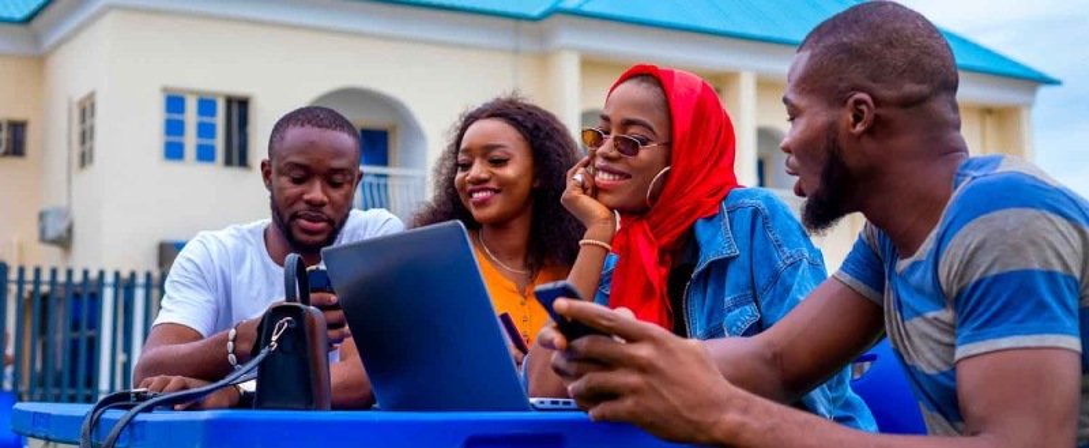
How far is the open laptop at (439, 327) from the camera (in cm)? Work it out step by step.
Opposite edges: (324, 250), (530, 409)
Real span ≈ 40.2 cm
Apparent span = √((530 − 324)² + (409 − 250)²) = 260 px
Focal length ≈ 1460 px
Distance = focal length × real span / apparent span = 1460 × 40.2 / 260 = 225.7 cm
